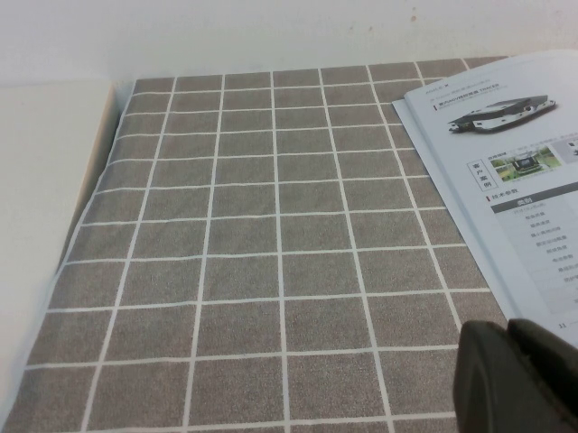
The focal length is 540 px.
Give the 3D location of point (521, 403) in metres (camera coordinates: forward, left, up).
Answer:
(0.079, -0.034, -0.026)

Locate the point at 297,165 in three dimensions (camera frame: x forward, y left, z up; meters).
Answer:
(0.437, -0.010, 0.047)

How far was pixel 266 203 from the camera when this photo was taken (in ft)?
1.31

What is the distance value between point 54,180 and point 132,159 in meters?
0.06

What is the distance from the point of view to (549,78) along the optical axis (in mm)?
476

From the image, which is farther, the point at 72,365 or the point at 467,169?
the point at 467,169

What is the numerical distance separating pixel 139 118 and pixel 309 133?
15.9cm

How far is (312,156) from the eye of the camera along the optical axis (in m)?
0.45

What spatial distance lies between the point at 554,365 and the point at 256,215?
0.31 m

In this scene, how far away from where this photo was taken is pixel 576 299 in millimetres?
306

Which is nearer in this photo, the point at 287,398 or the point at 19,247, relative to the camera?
the point at 287,398

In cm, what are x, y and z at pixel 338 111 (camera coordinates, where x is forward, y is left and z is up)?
(50.3, -4.9, 10.4)

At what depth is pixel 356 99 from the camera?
51.9 cm

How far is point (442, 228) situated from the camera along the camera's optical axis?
0.37 metres

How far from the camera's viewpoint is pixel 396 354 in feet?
0.97

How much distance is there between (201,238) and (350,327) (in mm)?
123

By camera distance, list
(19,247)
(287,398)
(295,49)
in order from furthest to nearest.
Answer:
1. (295,49)
2. (19,247)
3. (287,398)

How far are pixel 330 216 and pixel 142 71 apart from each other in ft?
0.96

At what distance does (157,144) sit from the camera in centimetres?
46.9

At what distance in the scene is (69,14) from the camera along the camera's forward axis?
20.46 inches

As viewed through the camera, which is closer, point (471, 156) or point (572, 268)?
point (572, 268)

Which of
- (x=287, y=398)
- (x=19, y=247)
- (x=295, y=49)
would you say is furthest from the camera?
(x=295, y=49)
